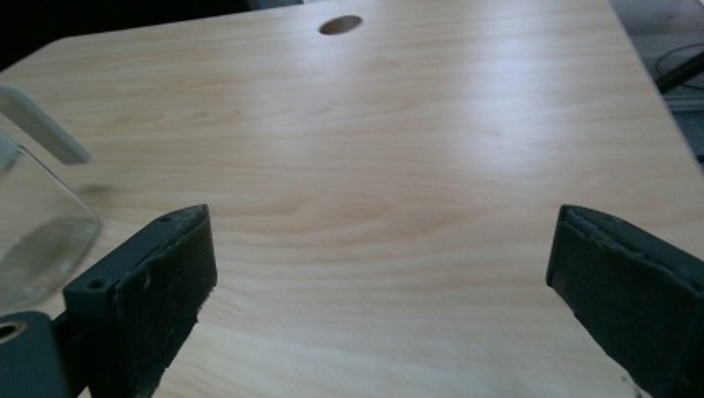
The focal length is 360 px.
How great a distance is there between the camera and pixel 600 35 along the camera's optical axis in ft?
0.901

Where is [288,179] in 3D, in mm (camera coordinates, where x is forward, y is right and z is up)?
(235, -41, 12)

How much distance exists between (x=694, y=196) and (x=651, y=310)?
15.0 centimetres

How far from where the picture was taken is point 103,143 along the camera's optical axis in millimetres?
326

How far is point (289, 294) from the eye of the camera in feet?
0.581

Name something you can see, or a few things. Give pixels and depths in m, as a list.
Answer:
- jar (32, 231): 0.201 m

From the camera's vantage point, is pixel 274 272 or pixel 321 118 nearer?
pixel 274 272

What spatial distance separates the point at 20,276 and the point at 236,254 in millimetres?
122

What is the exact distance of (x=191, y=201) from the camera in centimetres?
24.1

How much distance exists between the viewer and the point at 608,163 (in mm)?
191

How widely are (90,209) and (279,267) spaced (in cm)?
14.7

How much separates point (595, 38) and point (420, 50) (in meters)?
0.133

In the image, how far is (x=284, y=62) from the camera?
361 mm

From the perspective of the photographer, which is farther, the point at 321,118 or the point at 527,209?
the point at 321,118

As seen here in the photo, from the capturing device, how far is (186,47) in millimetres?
455

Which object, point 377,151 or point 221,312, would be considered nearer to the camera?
point 221,312

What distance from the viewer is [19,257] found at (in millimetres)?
199

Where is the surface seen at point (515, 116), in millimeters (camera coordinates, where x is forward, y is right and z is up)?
(231, 105, 52)
